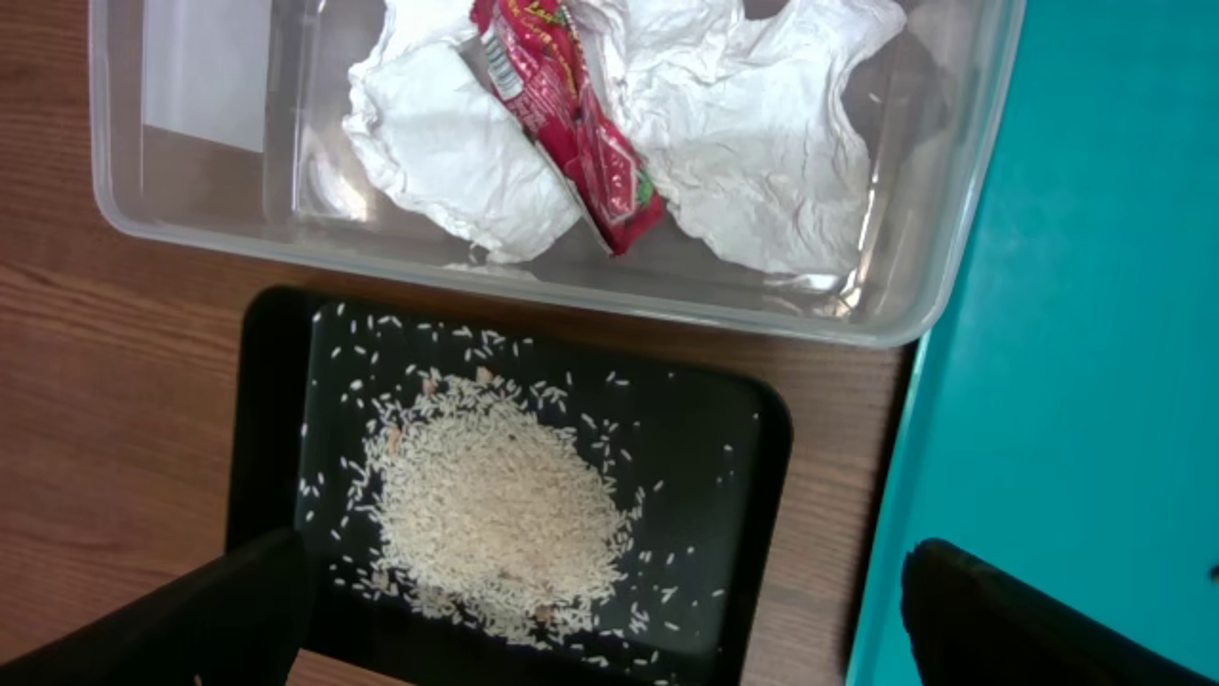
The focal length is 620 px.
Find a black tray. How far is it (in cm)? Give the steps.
Location: (277, 420)
Edge pixels: (234, 461), (764, 567)
Span in pixels = sqrt((764 - 234)^2 + (567 - 461)^2) = 540 px
Real span ≈ 27.7 cm
Depth = focal length * real span / span in pixels = 620 * 27.7 / 540 = 31.8 cm
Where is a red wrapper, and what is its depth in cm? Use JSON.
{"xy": [570, 132], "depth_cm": 26.7}
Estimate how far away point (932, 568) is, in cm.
8.8
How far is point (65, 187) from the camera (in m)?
0.374
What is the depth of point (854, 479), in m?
0.293
